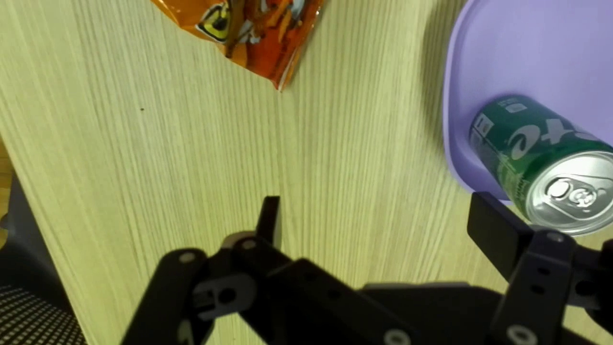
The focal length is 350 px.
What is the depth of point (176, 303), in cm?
8.7
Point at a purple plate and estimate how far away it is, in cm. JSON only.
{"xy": [530, 46], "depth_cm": 25.4}
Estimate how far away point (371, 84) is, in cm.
27.5
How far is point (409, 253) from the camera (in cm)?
34.7
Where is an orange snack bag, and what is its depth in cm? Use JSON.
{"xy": [258, 29], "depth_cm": 22.5}
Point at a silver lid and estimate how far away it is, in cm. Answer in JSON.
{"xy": [569, 200], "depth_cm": 18.9}
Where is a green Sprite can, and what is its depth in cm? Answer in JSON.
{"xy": [548, 161], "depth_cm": 18.5}
